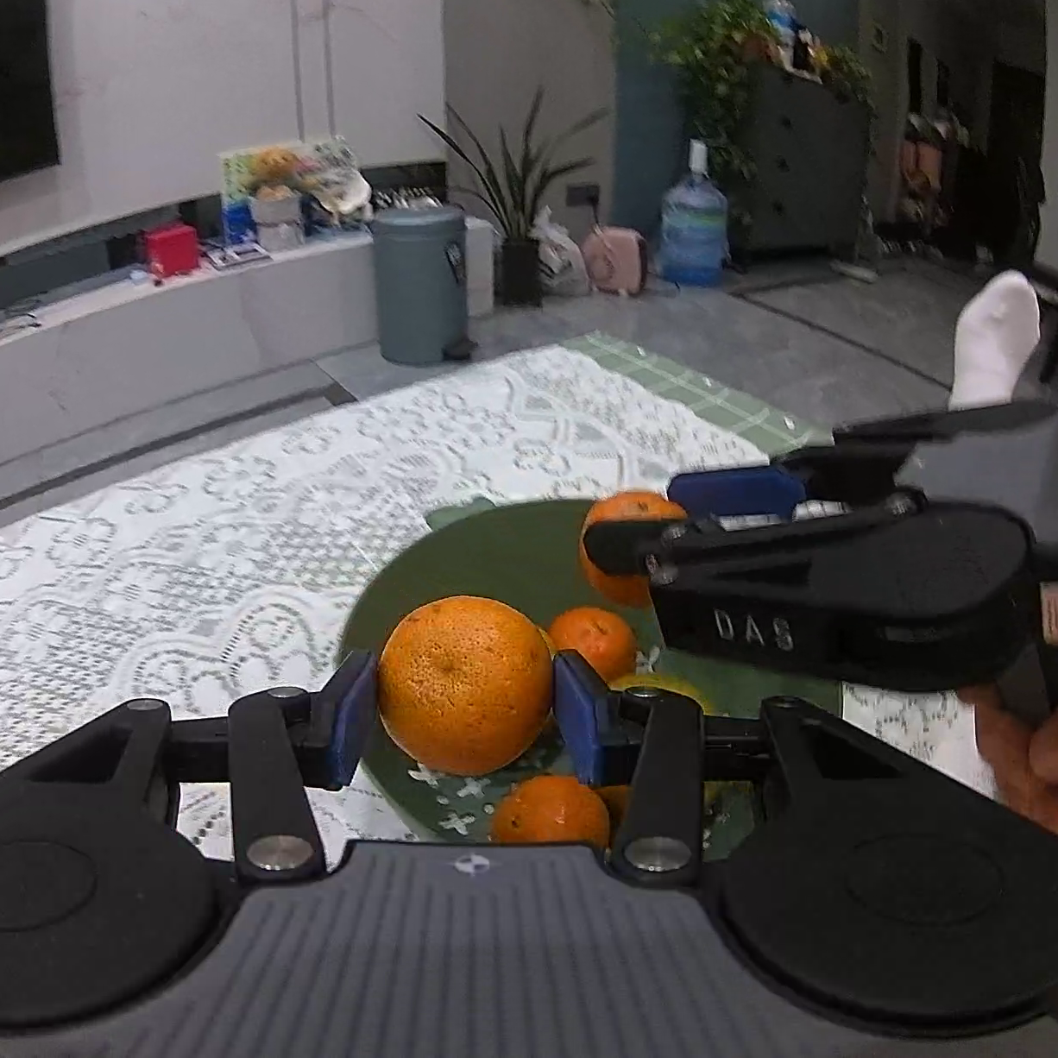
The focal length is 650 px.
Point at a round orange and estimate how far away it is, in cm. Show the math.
Position in the image: (595, 631)
Edge pixels: (561, 614), (635, 664)
Apparent span = sqrt((635 - 561)^2 + (664 - 614)^2) = 89 px
Physical span: about 3.7 cm
Depth = focal length * physical span / apparent span = 650 * 3.7 / 89 = 27.0 cm
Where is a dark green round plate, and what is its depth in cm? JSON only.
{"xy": [513, 553], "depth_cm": 31.2}
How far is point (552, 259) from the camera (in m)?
2.07
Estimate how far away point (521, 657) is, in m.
0.14
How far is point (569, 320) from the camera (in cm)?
197.0
